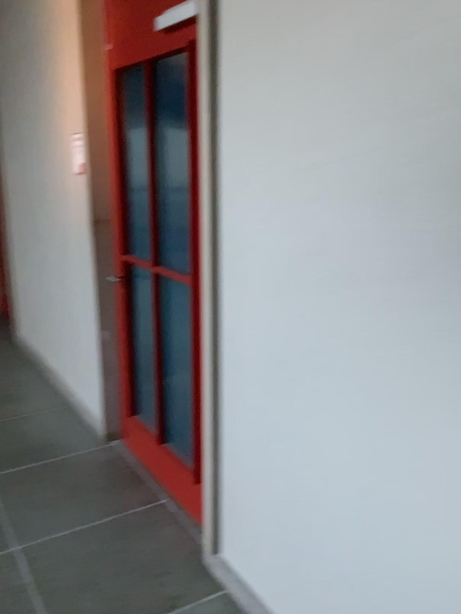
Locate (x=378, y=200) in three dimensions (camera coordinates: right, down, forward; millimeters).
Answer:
(354, -254, 1440)

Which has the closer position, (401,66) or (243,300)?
(401,66)

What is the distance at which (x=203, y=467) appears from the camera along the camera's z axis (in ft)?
7.73

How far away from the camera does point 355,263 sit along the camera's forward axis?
1.54 metres

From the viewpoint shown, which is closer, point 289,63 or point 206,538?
point 289,63

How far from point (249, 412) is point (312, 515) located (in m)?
0.43

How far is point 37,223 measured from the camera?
4668 mm

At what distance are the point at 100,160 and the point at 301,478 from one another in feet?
7.03

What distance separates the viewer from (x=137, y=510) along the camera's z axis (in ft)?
9.10

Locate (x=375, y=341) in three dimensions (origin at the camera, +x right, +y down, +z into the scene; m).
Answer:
(0.37, 0.09, 1.51)

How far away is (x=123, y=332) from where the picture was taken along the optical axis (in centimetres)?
333

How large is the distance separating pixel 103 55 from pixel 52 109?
3.40ft

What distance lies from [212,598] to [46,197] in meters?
3.11

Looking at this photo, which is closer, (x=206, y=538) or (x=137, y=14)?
(x=206, y=538)

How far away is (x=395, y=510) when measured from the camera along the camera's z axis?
1522 millimetres

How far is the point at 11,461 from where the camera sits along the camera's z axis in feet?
10.6

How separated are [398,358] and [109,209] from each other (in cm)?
227

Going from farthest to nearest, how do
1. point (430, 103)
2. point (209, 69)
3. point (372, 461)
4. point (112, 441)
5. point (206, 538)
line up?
1. point (112, 441)
2. point (206, 538)
3. point (209, 69)
4. point (372, 461)
5. point (430, 103)

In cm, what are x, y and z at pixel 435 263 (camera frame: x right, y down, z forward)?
(45, -9, 131)

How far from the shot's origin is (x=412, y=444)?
1.44 m

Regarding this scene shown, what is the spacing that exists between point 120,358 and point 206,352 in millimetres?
1268

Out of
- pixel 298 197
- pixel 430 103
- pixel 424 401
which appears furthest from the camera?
pixel 298 197

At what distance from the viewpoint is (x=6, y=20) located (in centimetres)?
442
